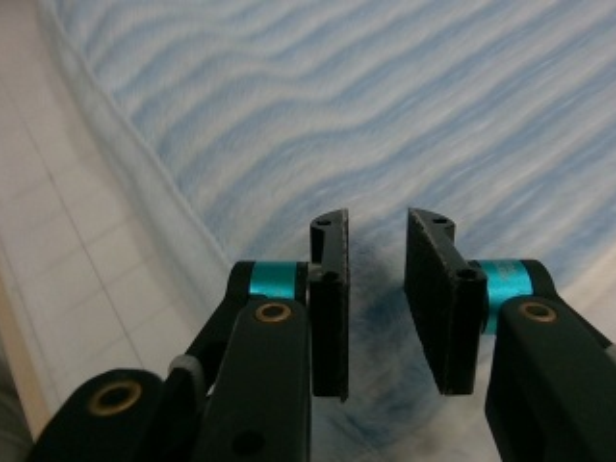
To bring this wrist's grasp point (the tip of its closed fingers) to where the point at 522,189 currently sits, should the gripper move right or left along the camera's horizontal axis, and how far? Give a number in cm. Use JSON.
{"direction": "right", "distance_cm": 5.4}

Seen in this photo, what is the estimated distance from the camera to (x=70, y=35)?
0.210 m

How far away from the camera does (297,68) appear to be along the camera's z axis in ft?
0.580

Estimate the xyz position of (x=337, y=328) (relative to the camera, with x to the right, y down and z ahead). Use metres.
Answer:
(0.006, 0.018, 0.077)

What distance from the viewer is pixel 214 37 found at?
195 millimetres

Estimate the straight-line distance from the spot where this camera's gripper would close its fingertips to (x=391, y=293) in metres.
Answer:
0.018

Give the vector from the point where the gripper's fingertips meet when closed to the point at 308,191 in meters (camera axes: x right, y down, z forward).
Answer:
(-0.015, -0.020, 0.034)

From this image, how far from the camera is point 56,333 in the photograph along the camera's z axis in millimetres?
132

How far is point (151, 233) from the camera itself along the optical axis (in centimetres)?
14.5

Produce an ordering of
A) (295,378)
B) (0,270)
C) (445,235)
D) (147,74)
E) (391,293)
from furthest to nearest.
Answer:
(147,74) > (0,270) > (391,293) > (445,235) > (295,378)

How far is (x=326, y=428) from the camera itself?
10.8 cm

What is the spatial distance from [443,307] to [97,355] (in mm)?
104

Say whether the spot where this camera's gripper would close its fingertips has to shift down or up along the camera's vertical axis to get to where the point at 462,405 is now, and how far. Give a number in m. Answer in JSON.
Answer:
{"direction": "down", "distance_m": 0.037}

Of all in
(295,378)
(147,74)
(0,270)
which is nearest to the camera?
(295,378)

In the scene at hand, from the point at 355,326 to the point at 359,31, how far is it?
0.437 ft

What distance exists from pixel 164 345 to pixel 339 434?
5.6 cm

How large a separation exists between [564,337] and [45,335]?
140 mm

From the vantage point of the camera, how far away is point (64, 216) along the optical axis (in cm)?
15.4

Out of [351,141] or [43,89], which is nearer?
[351,141]

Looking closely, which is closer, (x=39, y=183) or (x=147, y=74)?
(x=39, y=183)

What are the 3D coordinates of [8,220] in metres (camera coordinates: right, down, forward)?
(-0.107, -0.004, 0.157)

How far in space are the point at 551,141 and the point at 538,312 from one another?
104 mm

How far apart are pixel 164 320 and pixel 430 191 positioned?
9.4 centimetres

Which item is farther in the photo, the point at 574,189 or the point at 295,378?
the point at 574,189

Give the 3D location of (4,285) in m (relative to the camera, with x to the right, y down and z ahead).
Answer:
(-0.099, 0.018, 0.143)

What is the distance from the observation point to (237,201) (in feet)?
0.483

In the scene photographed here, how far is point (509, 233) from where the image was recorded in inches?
4.91
